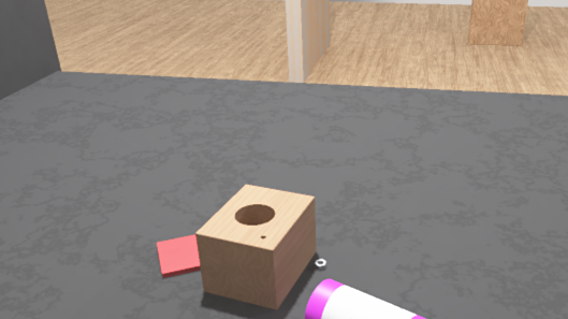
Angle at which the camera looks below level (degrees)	26
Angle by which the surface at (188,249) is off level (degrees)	0
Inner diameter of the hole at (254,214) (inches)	1.4
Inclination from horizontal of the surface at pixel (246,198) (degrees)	0
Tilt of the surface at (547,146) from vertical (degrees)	90
